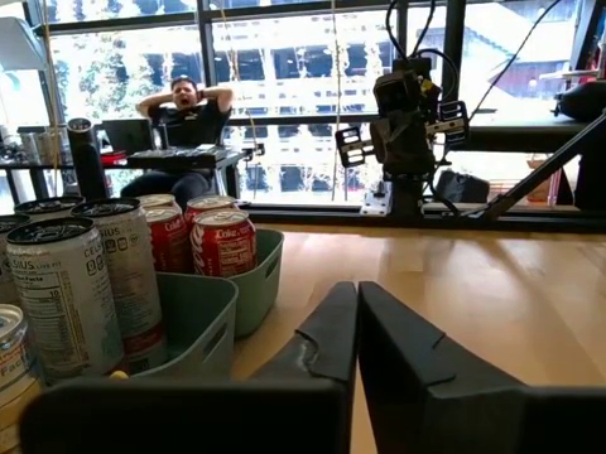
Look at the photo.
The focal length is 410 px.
The z-distance from the camera to the spot at (484, 124) is 1.14 meters.
In the depth comparison of the spot at (556, 105) and the spot at (280, 133), the closer one is the spot at (556, 105).
In camera coordinates, the spot at (588, 86) has a depth of 1.11 meters.
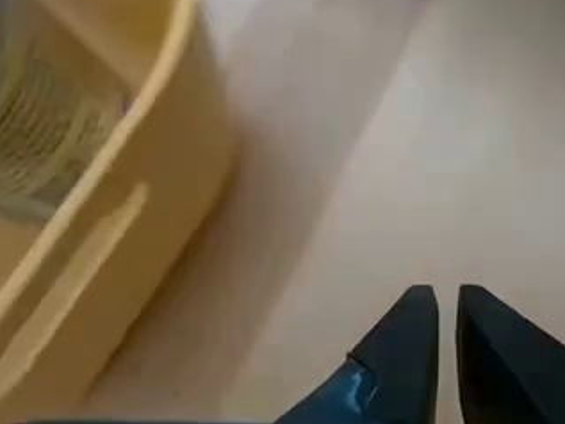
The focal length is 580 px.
The z-distance from the camera to the spot at (499, 373) is 0.07 meters.
In the depth comparison of the spot at (293, 237) and the spot at (373, 394), the closer one is the spot at (373, 394).
In camera coordinates, the spot at (293, 198) has a depth of 0.17 meters.
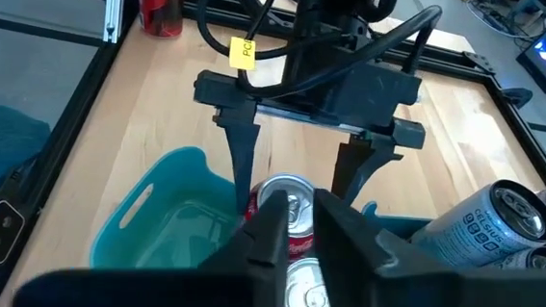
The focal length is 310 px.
The z-distance from the camera to the spot at (225, 14) is 0.56 meters.
In the depth comparison of the spot at (92, 253) and the spot at (163, 34), the closer one is the spot at (92, 253).
In camera coordinates, the spot at (27, 137) has a depth of 0.37 meters.
